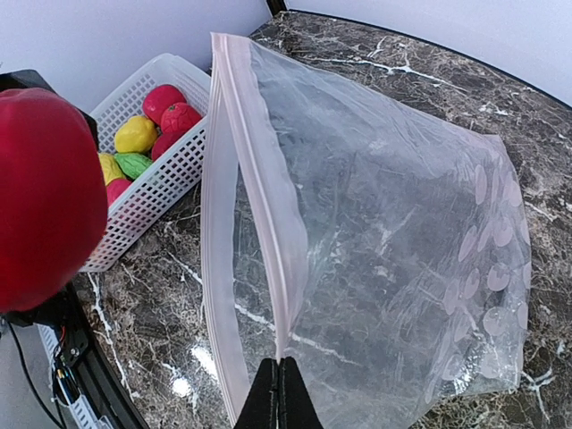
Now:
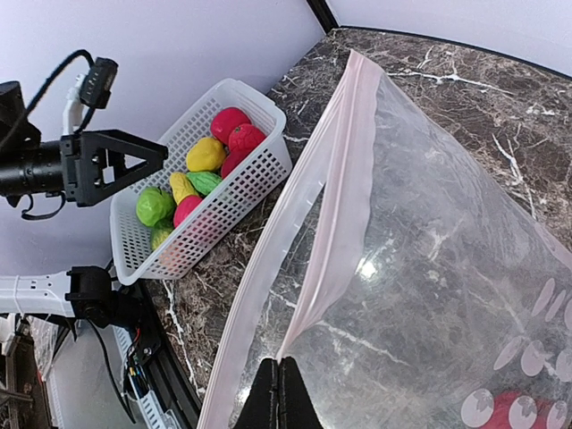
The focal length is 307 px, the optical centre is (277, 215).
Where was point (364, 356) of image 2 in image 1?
[309, 356]
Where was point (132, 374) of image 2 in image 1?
[61, 376]
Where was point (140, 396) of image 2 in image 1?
[71, 401]
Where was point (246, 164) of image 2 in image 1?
[179, 146]
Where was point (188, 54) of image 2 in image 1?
[126, 26]
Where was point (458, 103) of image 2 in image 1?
[410, 95]
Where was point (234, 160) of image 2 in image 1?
[166, 141]
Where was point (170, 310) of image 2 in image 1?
[96, 306]
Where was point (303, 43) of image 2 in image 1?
[248, 23]
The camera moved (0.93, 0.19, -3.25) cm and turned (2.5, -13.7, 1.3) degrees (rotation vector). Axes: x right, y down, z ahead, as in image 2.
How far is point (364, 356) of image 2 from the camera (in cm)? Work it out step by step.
In image 1: (309, 356)
Lens distortion: too large to triangulate
Depth by eye ≈ 29.6 cm
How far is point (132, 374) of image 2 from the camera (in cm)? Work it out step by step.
In image 1: (61, 376)
Lens distortion: too large to triangulate
Depth by eye ≈ 45.3 cm
